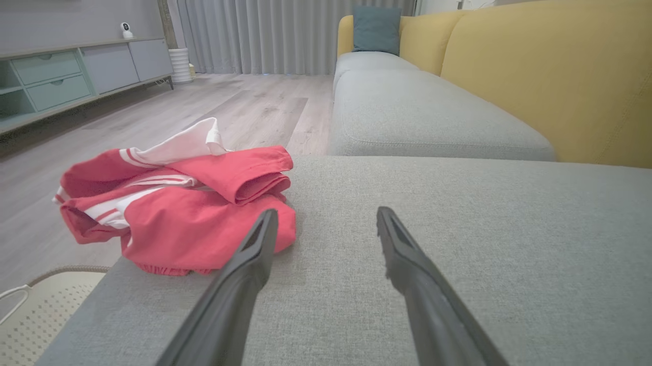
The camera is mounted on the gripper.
Judging by eye, the surface at (364, 58) is 1.9 metres from the camera.
Judging by eye, the surface at (231, 117) is 1.8 metres from the camera.
Judging by eye, the surface at (487, 83) is 1.0 metres from the camera.
Judging by eye, the surface at (436, 170) is 0.4 metres from the camera.
Judging by eye, the surface at (82, 71) is 1.6 metres from the camera.
Judging by eye, the surface at (313, 116) is 1.8 metres from the camera.
